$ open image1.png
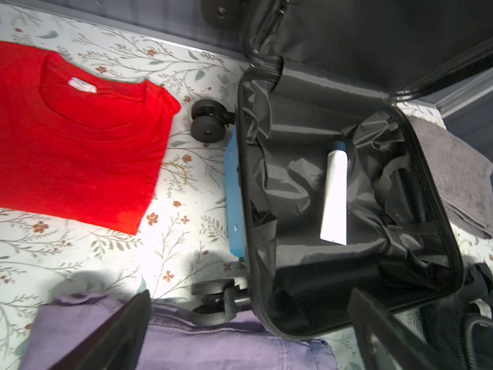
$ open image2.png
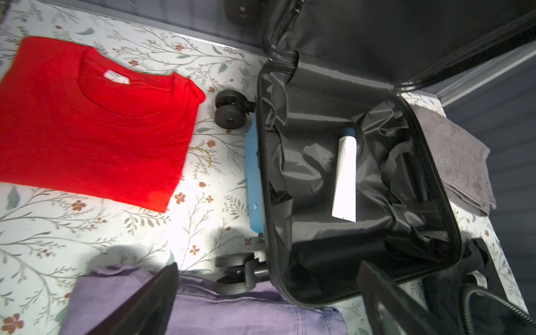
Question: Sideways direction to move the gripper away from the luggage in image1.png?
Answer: left

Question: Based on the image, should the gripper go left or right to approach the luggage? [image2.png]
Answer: right

